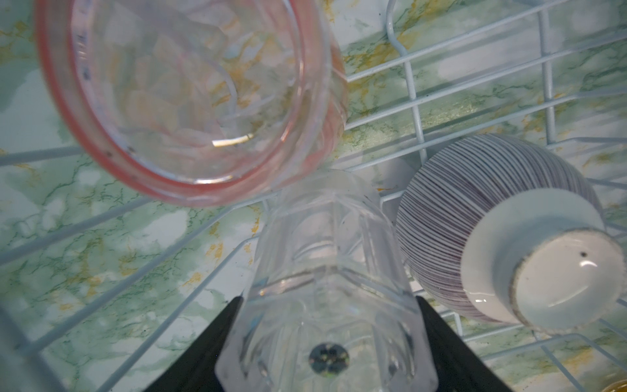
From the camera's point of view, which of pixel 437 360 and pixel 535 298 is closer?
pixel 437 360

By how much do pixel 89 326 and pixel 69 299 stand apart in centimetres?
2.9

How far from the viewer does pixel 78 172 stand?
0.550ft

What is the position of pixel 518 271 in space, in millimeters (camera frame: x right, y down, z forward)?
(81, 36, 94)

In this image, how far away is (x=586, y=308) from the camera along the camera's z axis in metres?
0.100

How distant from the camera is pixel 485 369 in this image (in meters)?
0.061

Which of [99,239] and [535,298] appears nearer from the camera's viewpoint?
[535,298]

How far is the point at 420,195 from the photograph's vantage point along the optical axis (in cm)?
13.1

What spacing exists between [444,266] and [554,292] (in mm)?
43

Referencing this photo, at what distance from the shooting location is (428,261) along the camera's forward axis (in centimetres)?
12.5

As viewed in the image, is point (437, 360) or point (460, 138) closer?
point (437, 360)

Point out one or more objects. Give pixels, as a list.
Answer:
- pink tumbler [186,95]
- clear tumbler [326,265]

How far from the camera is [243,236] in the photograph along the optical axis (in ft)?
0.595

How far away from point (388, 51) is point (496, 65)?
7.7 cm

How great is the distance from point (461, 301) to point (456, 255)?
0.088ft

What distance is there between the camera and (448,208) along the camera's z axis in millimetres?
116

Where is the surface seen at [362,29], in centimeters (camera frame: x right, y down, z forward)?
(2.3, -9.5, 14.8)

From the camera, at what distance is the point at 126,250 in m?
0.183
